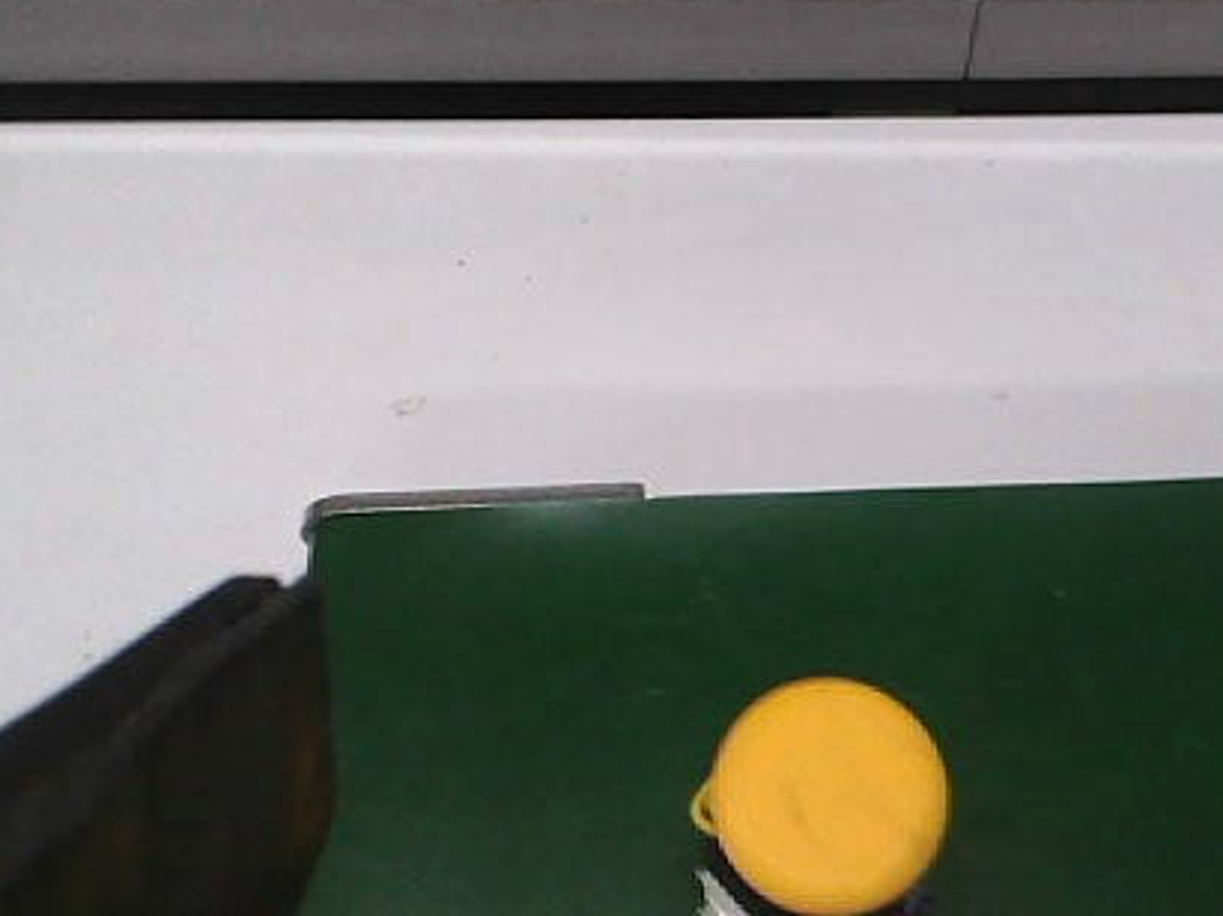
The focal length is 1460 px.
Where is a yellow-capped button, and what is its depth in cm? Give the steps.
Location: (827, 795)
Edges: (743, 712), (914, 883)
Span in the image = √((914 − 743)² + (883 − 712)²) = 242 px
Physical span ≈ 4.1 cm
Distance from the camera = focal length × physical span / span in the image = 1460 × 4.1 / 242 = 24.7 cm
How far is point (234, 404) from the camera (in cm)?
44.0
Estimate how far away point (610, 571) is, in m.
0.338
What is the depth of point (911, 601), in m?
0.335
